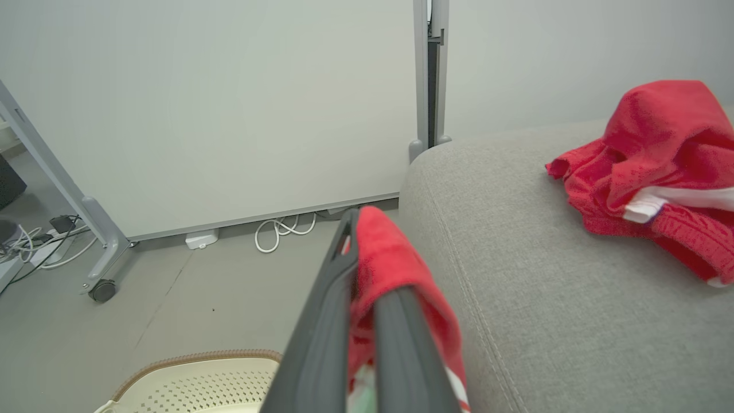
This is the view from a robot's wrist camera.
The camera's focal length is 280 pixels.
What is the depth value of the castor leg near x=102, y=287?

75.9 centimeters or so.

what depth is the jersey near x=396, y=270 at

Its depth is about 6.6 centimeters.

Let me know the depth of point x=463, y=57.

Roughly 66.3 centimeters.

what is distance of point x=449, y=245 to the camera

Around 31.6 centimeters.

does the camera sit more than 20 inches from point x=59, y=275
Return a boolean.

true

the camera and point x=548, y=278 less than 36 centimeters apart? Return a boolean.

true

